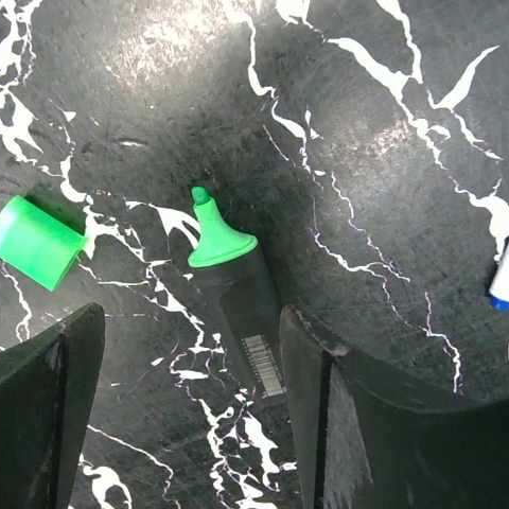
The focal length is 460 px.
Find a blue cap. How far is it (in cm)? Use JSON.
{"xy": [502, 304], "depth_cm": 17.1}
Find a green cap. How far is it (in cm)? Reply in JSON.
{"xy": [30, 239], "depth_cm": 17.1}
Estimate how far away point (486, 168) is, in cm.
16.0
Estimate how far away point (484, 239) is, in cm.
17.0
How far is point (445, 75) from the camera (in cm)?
14.9
